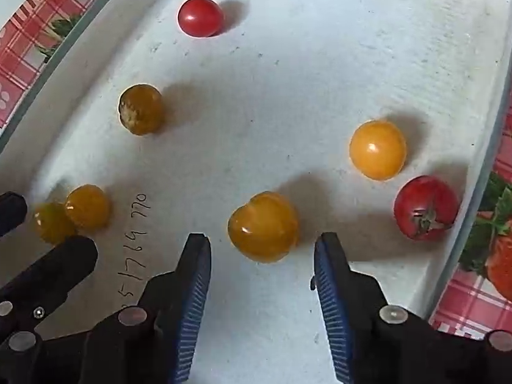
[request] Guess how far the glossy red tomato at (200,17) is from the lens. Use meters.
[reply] 0.18m
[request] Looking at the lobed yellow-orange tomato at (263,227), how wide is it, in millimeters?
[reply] 24mm
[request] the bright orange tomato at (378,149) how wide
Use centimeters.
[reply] 2cm
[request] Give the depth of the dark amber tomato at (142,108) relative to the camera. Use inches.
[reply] 6in
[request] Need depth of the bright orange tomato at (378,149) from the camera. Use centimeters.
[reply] 13cm
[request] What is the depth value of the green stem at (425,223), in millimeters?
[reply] 113mm
